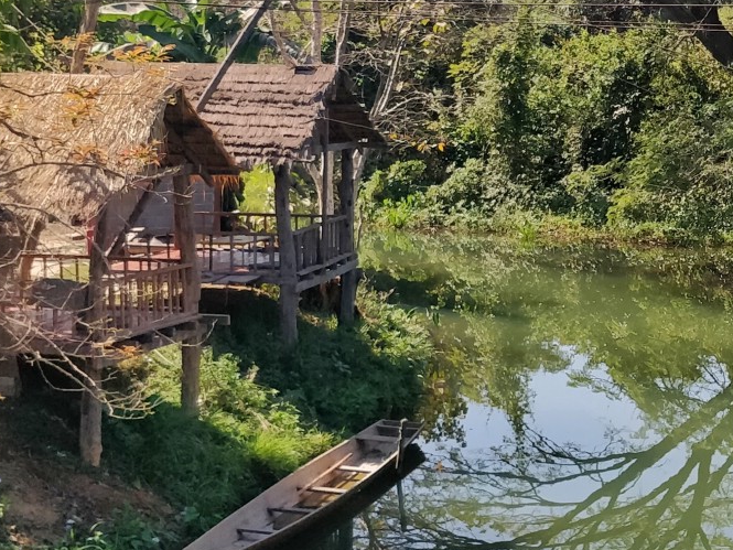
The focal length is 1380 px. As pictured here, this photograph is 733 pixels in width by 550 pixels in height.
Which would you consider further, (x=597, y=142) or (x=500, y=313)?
(x=597, y=142)

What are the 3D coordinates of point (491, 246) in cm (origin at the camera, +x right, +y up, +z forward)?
(303, 70, 3343)

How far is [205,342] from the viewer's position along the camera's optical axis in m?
15.5

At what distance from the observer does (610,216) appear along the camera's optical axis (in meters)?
33.2

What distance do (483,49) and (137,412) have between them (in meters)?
24.4

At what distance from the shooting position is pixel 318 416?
51.7 ft

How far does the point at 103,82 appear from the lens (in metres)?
11.9

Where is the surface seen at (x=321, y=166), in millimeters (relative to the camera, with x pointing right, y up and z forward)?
(-708, 1722, 22164)

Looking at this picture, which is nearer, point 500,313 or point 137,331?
point 137,331

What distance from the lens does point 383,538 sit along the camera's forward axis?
1374cm

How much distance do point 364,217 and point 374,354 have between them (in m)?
19.0

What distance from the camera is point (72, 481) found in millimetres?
11968

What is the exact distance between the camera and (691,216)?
1229 inches

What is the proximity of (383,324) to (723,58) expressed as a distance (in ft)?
48.0

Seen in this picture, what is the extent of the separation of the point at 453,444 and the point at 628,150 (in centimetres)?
1892

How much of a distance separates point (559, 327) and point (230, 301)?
9.22 m

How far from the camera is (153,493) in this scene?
12468mm

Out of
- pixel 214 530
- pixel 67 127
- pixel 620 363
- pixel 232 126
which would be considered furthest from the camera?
pixel 620 363

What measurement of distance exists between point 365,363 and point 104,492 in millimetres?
5971

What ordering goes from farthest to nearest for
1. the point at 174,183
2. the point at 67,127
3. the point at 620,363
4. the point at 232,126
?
1. the point at 620,363
2. the point at 232,126
3. the point at 174,183
4. the point at 67,127

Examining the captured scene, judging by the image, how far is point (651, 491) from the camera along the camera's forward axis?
52.4ft

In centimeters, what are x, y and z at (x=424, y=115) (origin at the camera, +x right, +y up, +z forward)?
(135, 368, 3185)

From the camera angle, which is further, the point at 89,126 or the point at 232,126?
the point at 232,126
